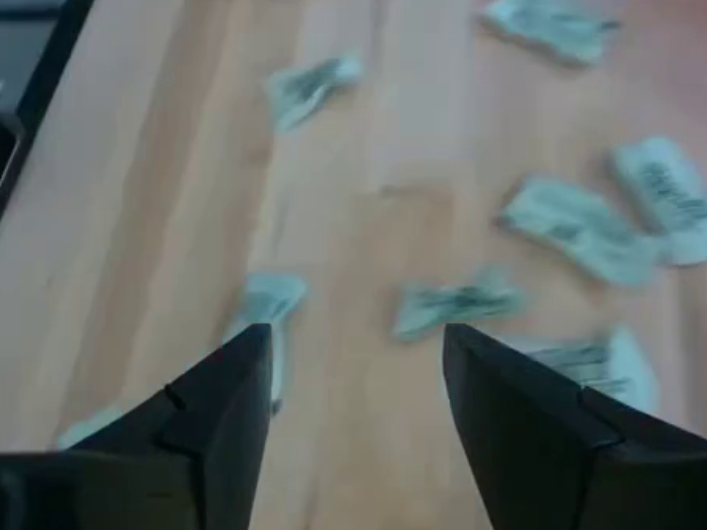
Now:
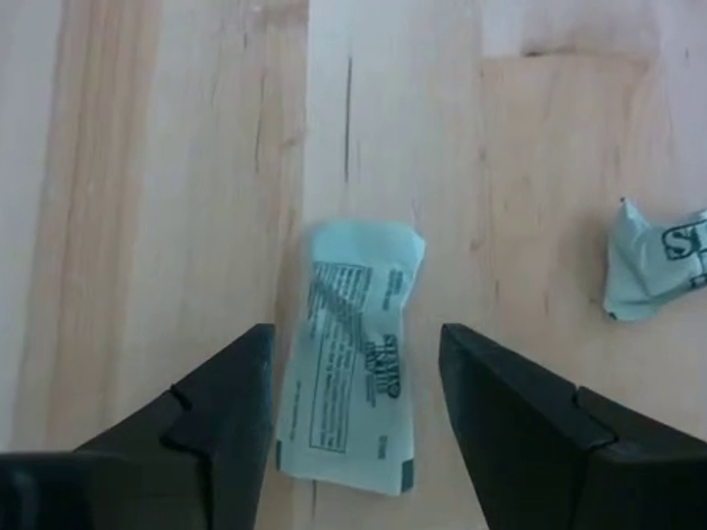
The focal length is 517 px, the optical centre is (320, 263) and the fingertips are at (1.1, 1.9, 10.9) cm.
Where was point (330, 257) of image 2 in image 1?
[254, 289]
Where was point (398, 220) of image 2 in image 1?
[295, 274]
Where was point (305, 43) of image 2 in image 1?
[265, 175]
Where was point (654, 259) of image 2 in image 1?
[415, 308]
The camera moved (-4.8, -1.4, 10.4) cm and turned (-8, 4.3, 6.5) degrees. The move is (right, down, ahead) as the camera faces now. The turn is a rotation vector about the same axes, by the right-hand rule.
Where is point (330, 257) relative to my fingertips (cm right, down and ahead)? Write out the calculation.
Same point in image 1: (254, 289)
Lens distortion: small
Corrected for the turn = (254, 289) rotated by (8, -4.3, -6.5) degrees = (213, 226)
Disparity in x = 213 − 330 = -117 px
Pixels from centre = 213 − 320 = -107 px
Depth = (focal length × move right − pixels from centre × move ahead) ÷ disparity = (517 × (-4.8) − (-107) × 10.4) ÷ (-117) = (-2481.6 − (-1112.8)) ÷ (-117) = -1368.8 ÷ (-117) = 11.7 cm
Right of the camera = (x − centre x) × depth ÷ focal length = (330 − 320) × 11.7 ÷ 517 = 0.2 cm
Down from the camera = (y − centre y) × depth ÷ focal length = (257 − 263) × 11.7 ÷ 517 = -0.1 cm
Offset = (right, down, depth) − fingertips = (0.2, -0.1, 11.7) − (1.1, 1.9, 10.9) = (-0.9, -2.0, 0.8) cm
Between the fingers? maybe
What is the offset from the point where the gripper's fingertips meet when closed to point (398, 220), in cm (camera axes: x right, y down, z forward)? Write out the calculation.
Same point in image 1: (295, 274)
Lens distortion: small
Corrected for the turn = (295, 274) rotated by (8, -4.3, -6.5) degrees = (253, 207)
Disparity in x = 253 − 398 = -145 px
Pixels from centre = 253 − 320 = -67 px
Depth = (focal length × move right − pixels from centre × move ahead) ÷ disparity = (517 × (-4.8) − (-67) × 10.4) ÷ (-145) = (-2481.6 − (-696.8)) ÷ (-145) = -1784.8 ÷ (-145) = 12.3 cm
Right of the camera = (x − centre x) × depth ÷ focal length = (398 − 320) × 12.3 ÷ 517 = 1.9 cm
Down from the camera = (y − centre y) × depth ÷ focal length = (220 − 263) × 12.3 ÷ 517 = -1.0 cm
Offset = (right, down, depth) − fingertips = (1.9, -1.0, 12.3) − (1.1, 1.9, 10.9) = (0.8, -2.9, 1.4) cm
Between the fingers? no
